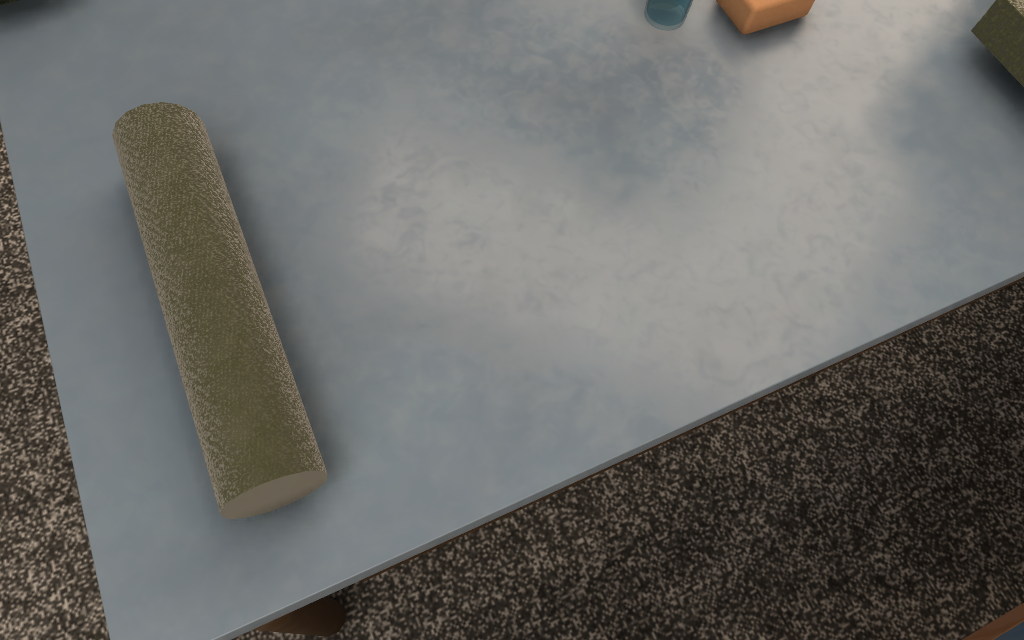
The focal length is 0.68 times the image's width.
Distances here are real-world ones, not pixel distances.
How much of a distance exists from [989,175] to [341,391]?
38.31 inches

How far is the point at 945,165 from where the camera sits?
3.415ft

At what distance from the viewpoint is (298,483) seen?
2.376ft

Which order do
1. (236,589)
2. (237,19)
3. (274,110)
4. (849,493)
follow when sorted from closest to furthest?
(236,589)
(274,110)
(237,19)
(849,493)

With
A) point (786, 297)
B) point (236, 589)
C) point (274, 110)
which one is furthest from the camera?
point (274, 110)

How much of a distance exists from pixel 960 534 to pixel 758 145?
109.7cm

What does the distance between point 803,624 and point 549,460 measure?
970mm

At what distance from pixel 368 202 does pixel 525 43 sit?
0.371 metres

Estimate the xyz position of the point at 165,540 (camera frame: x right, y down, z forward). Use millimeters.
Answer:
(-369, 235, 751)

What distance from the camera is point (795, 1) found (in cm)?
110.0

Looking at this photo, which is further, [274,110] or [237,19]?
[237,19]

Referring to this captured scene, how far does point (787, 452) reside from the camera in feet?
5.286

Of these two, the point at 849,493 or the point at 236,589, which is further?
the point at 849,493

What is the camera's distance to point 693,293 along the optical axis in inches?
36.27

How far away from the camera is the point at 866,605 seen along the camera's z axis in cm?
148.2

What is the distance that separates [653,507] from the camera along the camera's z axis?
153.8 cm

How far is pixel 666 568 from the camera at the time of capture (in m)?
1.486

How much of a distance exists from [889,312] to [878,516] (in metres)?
0.836

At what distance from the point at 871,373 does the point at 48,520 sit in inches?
73.23

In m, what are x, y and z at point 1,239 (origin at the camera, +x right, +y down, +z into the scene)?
(-1.234, -0.195, 1.706)

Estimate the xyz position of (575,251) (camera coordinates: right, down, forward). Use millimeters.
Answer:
(84, -91, 936)

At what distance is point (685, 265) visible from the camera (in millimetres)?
938

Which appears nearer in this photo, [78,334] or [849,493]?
[78,334]
